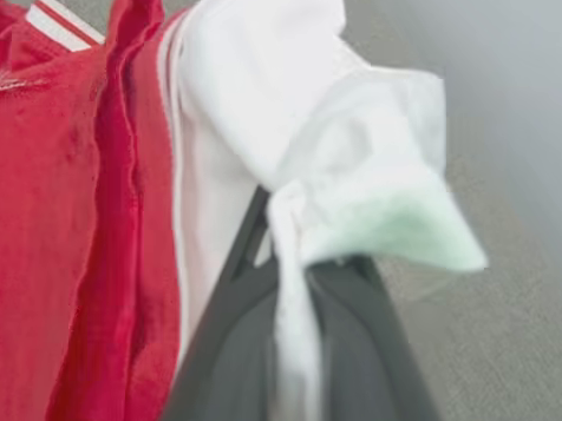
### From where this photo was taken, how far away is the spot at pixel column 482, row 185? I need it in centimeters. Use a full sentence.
The z-distance from the camera to the spot at pixel column 482, row 185 is 40 centimetres.

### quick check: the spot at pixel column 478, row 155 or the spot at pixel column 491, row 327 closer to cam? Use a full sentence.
Between the spot at pixel column 478, row 155 and the spot at pixel column 491, row 327, the one closer to the camera is the spot at pixel column 491, row 327.

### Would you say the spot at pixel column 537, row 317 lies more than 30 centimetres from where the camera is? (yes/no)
Yes

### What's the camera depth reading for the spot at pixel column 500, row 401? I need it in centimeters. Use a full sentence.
The camera is separated from the spot at pixel column 500, row 401 by 33 centimetres.

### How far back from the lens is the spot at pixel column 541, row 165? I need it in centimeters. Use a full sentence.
From the lens, the spot at pixel column 541, row 165 is about 57 centimetres away.

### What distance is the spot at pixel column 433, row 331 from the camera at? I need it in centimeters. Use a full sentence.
The distance between the camera and the spot at pixel column 433, row 331 comes out to 33 centimetres.

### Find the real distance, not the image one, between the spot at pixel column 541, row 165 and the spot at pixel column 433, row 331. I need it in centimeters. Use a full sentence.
The spot at pixel column 433, row 331 lies at a distance from the spot at pixel column 541, row 165 of about 31 centimetres.

